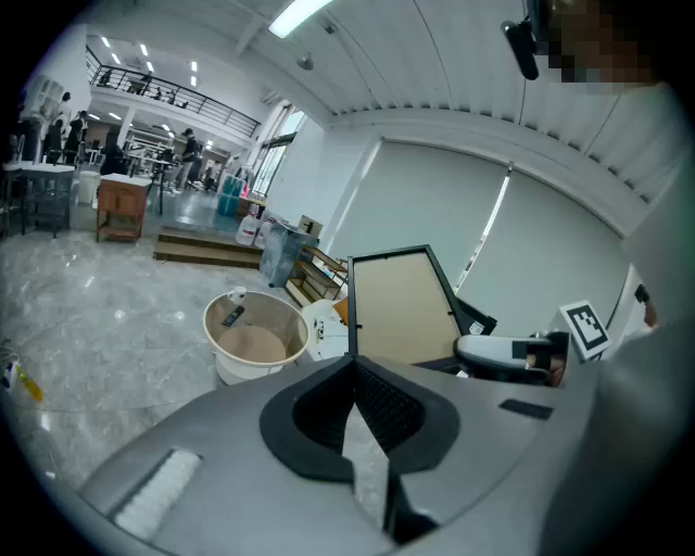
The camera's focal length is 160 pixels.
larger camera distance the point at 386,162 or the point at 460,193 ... point at 386,162
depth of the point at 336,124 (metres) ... 2.3
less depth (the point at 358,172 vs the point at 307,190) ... point at 358,172
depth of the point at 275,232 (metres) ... 2.1
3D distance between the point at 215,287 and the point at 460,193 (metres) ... 2.9
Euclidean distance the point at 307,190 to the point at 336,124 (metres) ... 1.3
